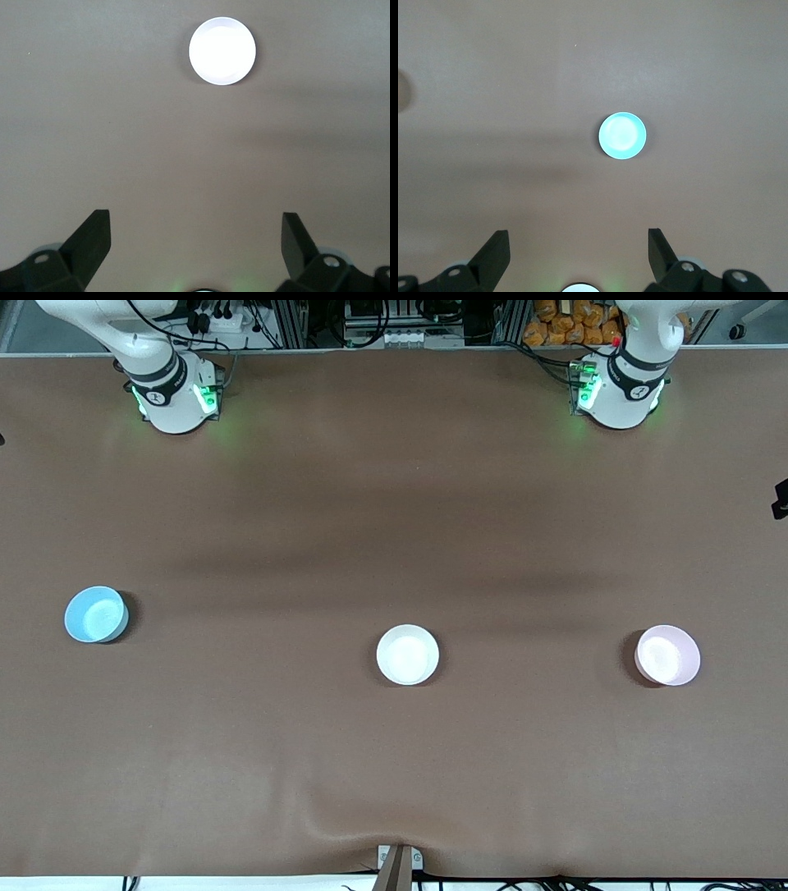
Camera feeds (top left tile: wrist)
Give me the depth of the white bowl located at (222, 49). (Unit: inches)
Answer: It's about 22.2 inches away.
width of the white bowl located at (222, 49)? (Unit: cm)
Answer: I'd estimate 12.4 centimetres.
